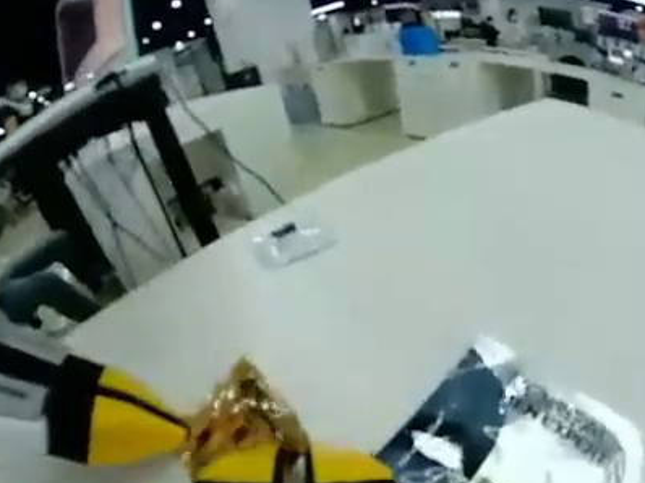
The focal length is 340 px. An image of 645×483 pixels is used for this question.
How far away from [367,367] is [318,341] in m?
0.03

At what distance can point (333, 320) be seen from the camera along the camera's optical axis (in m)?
0.19

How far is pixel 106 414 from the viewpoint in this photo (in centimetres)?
10.3

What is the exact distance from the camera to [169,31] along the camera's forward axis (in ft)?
12.05

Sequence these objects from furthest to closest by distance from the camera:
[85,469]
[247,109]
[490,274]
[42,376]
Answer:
[247,109] > [490,274] > [85,469] > [42,376]

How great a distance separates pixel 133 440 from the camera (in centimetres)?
10.6

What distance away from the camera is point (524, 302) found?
6.90 inches

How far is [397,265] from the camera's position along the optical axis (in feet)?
0.74

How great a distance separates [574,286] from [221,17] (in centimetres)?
439.9

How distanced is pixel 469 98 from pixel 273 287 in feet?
8.07

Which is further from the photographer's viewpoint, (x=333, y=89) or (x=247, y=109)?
(x=333, y=89)

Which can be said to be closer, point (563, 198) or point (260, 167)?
point (563, 198)

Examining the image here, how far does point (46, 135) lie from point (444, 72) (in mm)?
2558

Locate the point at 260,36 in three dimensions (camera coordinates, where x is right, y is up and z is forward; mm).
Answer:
(-686, 2538, 3556)

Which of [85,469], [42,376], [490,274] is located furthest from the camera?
[490,274]

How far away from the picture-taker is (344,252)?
252 millimetres

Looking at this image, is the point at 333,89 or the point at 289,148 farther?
the point at 333,89

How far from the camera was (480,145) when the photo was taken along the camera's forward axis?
1.328 ft

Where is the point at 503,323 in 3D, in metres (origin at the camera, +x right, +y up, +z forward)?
(0.101, -0.041, 0.166)

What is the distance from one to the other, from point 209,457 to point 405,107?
9.525 feet

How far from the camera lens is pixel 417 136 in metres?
2.71

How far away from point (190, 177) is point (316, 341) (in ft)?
1.51

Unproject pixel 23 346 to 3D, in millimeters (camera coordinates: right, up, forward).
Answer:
(-143, -43, 110)
